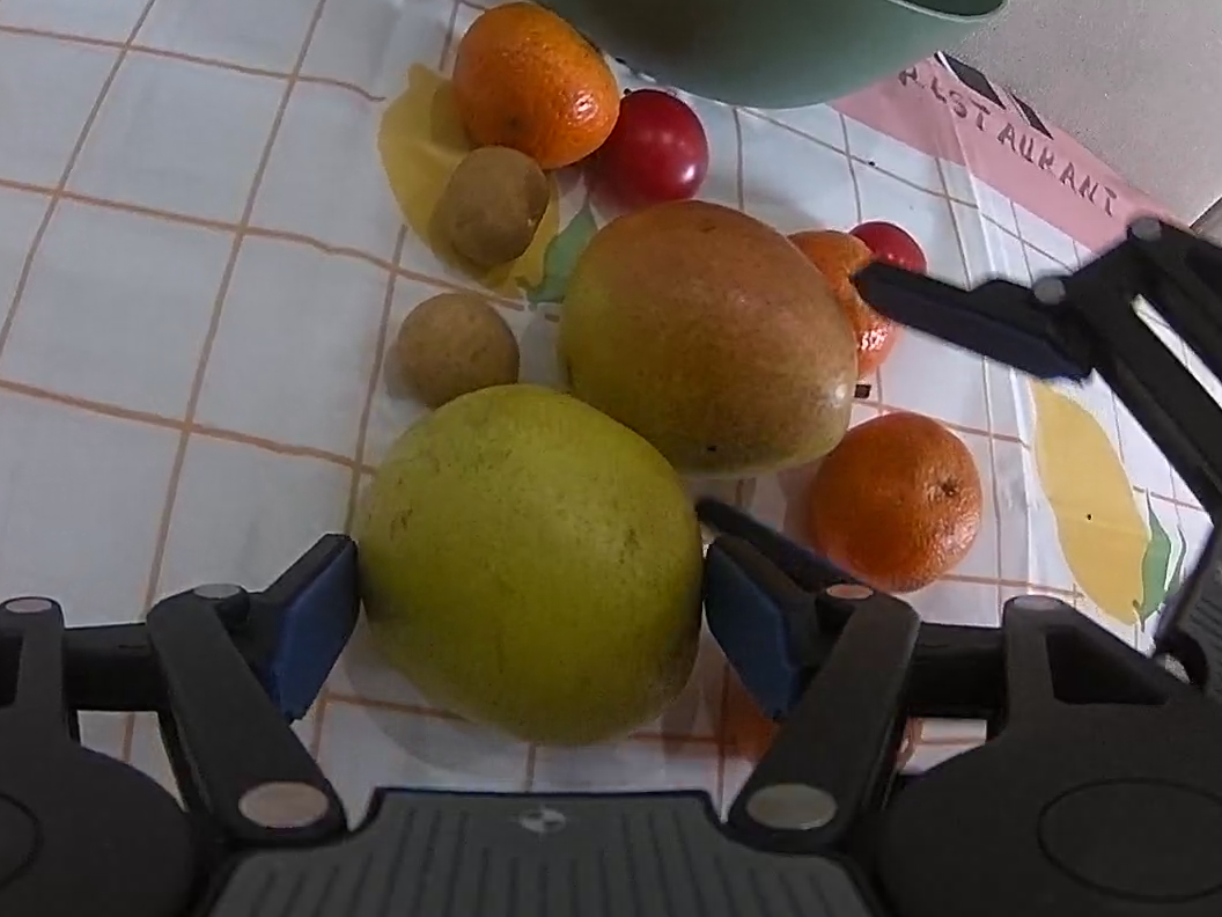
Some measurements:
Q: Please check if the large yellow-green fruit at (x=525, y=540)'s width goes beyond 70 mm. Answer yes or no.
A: No
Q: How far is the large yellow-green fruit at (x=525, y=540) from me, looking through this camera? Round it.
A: 5 in
